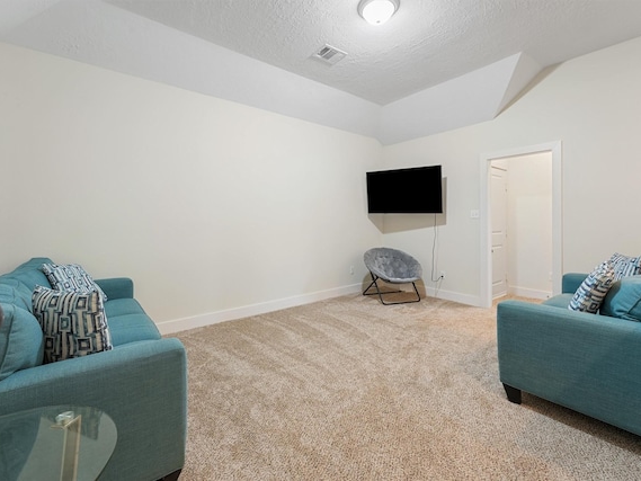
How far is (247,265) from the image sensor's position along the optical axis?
12.4ft

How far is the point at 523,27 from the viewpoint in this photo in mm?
2705

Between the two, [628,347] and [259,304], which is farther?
[259,304]

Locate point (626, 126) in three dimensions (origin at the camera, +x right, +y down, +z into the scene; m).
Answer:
(2.98, -1.11, 2.97)

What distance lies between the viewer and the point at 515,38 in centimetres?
288

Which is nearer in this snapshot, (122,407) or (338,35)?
(122,407)

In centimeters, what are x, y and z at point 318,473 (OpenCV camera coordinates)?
(-1, 107, 140)

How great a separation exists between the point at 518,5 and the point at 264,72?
238 centimetres

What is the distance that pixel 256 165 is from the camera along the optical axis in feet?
12.5

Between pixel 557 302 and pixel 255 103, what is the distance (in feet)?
12.0

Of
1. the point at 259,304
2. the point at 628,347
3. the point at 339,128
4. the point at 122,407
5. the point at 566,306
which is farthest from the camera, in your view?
the point at 339,128

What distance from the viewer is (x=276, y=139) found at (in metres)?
4.00

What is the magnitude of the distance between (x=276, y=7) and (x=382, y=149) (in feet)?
10.5

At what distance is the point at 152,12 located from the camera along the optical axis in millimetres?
2460

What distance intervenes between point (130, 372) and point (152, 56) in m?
2.88

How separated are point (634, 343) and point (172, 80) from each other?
4020mm

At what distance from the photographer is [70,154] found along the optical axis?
272cm

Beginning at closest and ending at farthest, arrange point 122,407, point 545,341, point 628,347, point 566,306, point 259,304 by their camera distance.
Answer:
point 122,407 → point 628,347 → point 545,341 → point 566,306 → point 259,304

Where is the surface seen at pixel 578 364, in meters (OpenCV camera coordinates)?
(1.37, 0.66, 1.62)

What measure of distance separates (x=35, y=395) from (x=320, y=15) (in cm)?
294

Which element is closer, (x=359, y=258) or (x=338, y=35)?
(x=338, y=35)

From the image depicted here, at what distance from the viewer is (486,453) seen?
1505 mm

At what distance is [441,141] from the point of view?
4.44 metres
